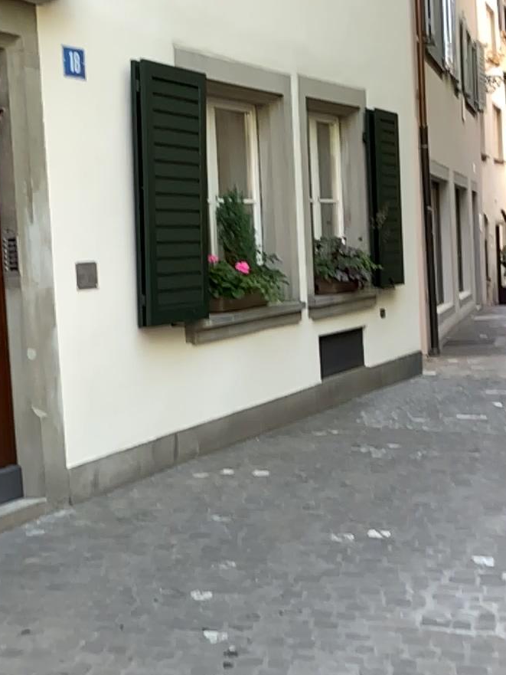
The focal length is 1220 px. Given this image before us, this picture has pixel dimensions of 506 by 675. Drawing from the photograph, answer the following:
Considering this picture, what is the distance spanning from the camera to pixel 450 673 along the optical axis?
157 inches

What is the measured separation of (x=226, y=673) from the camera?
4.00 m

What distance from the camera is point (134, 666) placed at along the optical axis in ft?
13.3

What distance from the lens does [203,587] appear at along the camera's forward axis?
4901 millimetres
